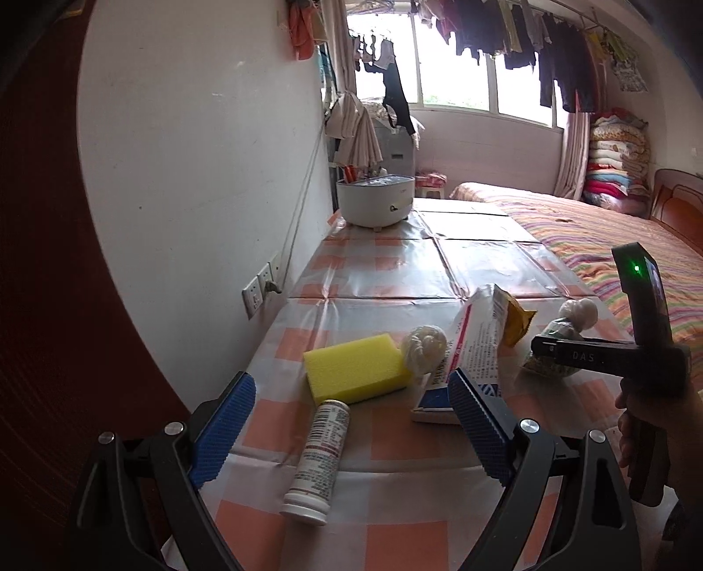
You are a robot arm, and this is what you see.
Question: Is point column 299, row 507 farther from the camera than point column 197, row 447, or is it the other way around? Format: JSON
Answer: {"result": "point column 299, row 507"}

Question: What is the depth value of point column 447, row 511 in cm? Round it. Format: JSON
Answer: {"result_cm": 14}

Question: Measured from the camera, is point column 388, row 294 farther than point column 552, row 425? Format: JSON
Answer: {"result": true}

